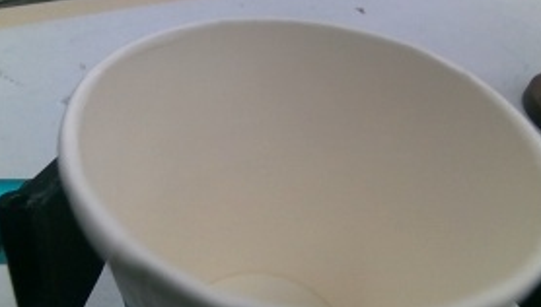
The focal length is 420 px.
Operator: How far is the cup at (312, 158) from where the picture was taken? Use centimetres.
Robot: about 10.6 centimetres
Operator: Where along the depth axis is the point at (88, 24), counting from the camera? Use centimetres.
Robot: about 27.8 centimetres
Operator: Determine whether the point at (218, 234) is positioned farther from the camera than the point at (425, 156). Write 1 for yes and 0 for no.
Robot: 1
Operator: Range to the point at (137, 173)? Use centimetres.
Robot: about 8.8 centimetres
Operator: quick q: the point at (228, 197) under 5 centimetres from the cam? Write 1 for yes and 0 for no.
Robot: 0
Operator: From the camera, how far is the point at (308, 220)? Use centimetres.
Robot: about 11.6 centimetres
